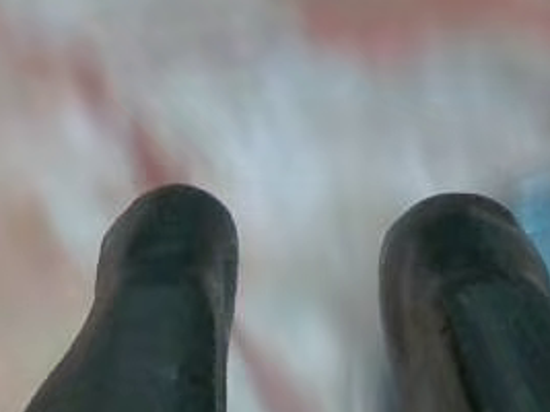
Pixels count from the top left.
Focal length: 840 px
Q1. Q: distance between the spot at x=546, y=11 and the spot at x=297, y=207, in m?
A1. My estimate is 0.191 m.

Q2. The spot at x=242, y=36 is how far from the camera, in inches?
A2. Roughly 14.0 in.

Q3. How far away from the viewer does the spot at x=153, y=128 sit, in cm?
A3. It's roughly 29.7 cm from the lens.

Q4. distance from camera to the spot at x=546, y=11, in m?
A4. Its depth is about 0.387 m.

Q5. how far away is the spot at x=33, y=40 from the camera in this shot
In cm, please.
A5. Somewhere near 34.4 cm.

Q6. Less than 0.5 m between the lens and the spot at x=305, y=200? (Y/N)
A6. Y.

